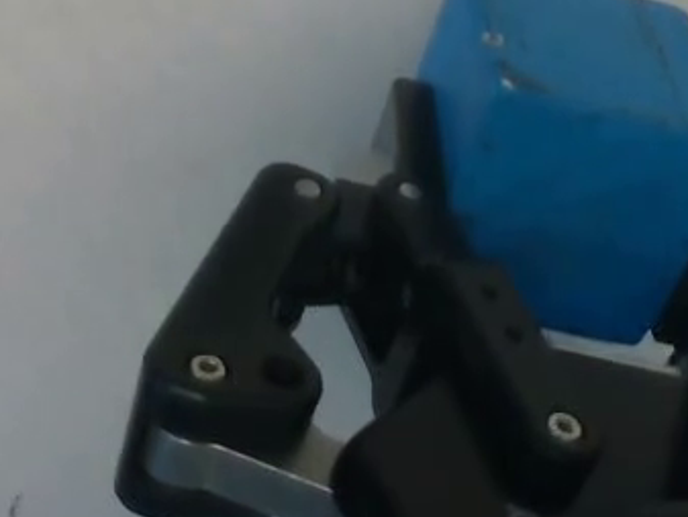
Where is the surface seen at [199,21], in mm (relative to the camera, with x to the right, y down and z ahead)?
(-37, -61, 329)

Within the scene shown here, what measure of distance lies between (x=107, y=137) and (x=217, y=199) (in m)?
0.035

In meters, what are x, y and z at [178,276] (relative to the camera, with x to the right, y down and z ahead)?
(-0.050, 0.006, 0.381)

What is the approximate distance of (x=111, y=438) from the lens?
426mm

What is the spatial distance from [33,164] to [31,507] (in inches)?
5.91

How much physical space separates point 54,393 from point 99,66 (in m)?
0.126

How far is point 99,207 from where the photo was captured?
36.7 cm

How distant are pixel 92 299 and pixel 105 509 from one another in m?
0.099

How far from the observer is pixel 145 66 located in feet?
1.108

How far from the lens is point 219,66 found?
13.25 inches

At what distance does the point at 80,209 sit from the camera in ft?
1.205

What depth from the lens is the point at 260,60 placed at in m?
0.335

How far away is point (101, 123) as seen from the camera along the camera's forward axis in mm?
349

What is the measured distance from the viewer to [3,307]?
39.2cm

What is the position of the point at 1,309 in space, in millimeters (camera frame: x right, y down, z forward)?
(-107, 16, 393)

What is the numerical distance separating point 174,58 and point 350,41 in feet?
0.154

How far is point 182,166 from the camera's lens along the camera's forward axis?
0.357 meters
